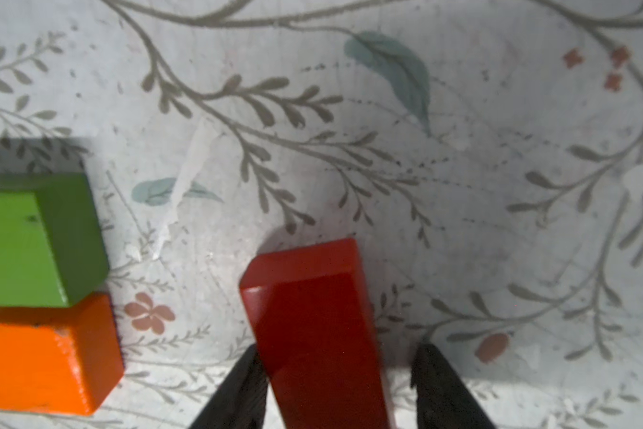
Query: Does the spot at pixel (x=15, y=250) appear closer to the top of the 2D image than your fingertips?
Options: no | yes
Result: yes
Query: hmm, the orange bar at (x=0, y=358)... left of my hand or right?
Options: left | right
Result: left
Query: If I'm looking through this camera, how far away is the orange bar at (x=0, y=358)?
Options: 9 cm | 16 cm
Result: 9 cm
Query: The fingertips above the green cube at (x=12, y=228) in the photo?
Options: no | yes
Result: no
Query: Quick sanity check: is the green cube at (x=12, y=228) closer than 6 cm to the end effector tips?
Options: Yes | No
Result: No
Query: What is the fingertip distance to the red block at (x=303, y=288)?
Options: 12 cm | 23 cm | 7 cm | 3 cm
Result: 3 cm
